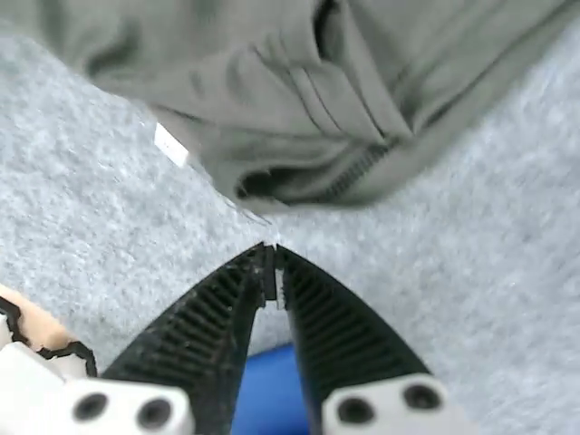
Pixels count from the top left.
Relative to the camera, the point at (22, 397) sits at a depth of 23.8 centimeters.
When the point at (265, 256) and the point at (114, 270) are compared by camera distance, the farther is the point at (114, 270).
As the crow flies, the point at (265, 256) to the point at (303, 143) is 6.1 centimeters.
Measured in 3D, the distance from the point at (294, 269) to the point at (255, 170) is 6.8 centimeters.
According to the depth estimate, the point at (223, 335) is 9.6 centimeters from the camera.
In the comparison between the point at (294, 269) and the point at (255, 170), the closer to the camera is the point at (294, 269).
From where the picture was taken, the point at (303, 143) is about 17.3 centimeters away.
